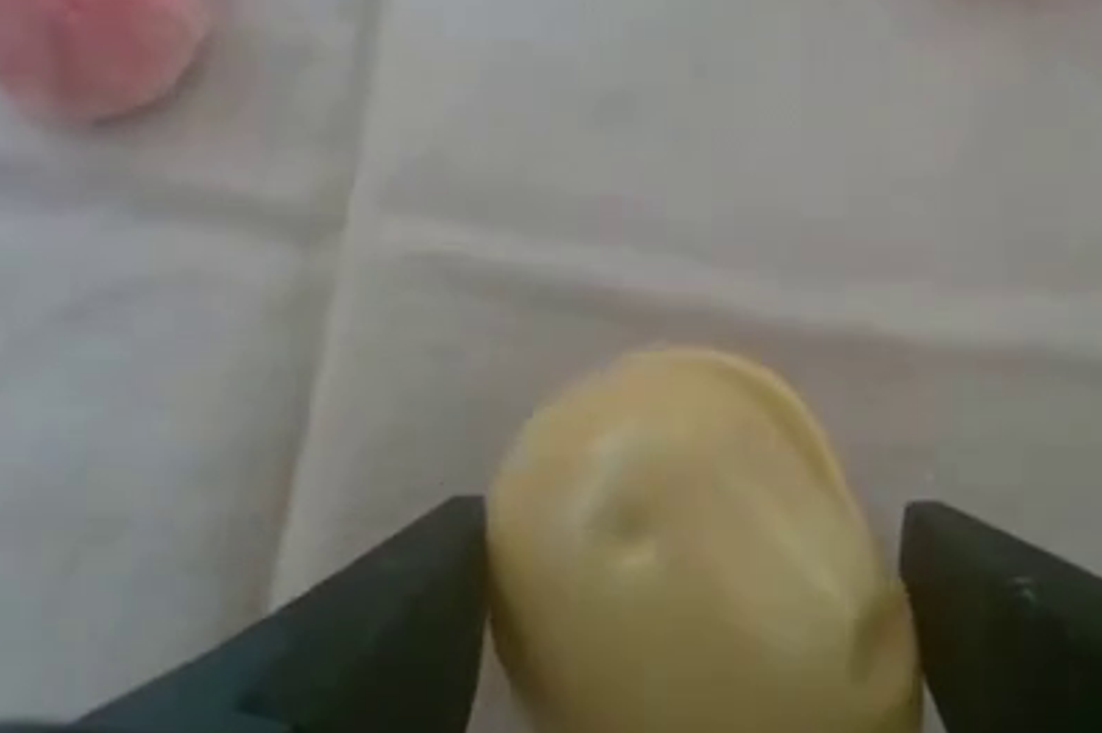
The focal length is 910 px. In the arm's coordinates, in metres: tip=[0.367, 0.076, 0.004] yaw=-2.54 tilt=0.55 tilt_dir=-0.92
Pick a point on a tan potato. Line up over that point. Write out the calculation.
Tan potato: pixel (701, 600)
Where the gripper would land: (706, 554)
Error right in the picture ≈ -0.002 m
Error up in the picture ≈ -0.005 m
Picture right, in the arm's axes = (cos(yaw), sin(yaw)) = (cos(-2.54), sin(-2.54)) = (-0.824, -0.566)
Picture up, in the arm's axes = (-sin(yaw), cos(yaw)) = (0.566, -0.824)
Move = error right × picture right + error up × picture up = -0.002 × (-0.824, -0.566) + (-0.005) × (0.566, -0.824) = (-0.001, 0.005) m
New position = tip + move = (0.367, 0.076) + (-0.001, 0.005) = (0.366, 0.081) m
Length of the move = √((-0.001)² + 0.005²) = 0.005 m
Lined up before the move (within 0.02 m)? 0.005 < 0.02, so yes
